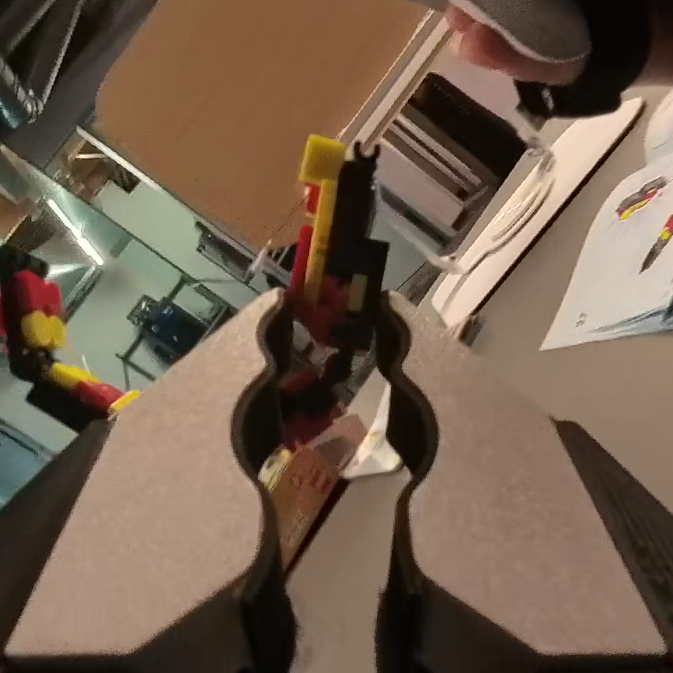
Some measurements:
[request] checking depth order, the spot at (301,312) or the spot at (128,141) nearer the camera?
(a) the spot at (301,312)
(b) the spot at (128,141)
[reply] a
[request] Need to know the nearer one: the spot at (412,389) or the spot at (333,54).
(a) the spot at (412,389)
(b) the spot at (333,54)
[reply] a
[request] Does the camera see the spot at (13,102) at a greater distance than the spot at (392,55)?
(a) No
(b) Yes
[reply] b
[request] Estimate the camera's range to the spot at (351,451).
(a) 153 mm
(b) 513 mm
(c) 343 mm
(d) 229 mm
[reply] b
